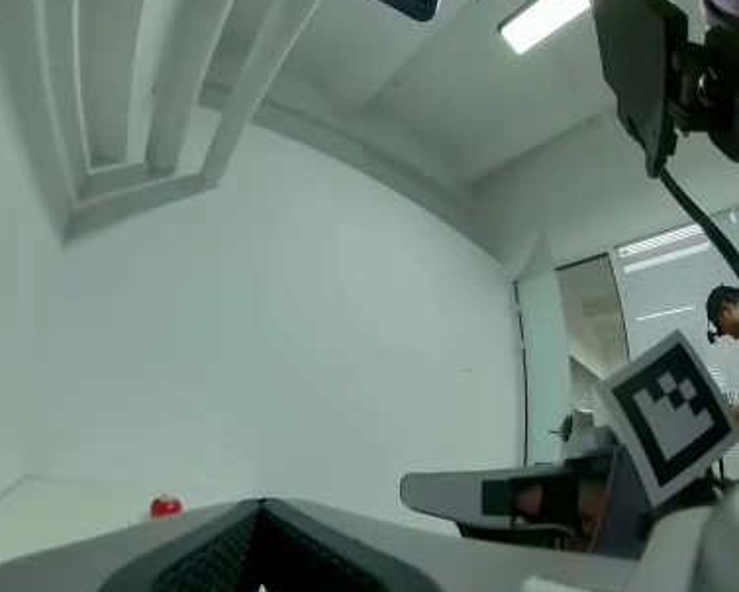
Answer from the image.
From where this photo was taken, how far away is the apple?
0.46 m
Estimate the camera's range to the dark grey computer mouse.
no dark grey computer mouse in view
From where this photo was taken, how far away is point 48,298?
0.60 m
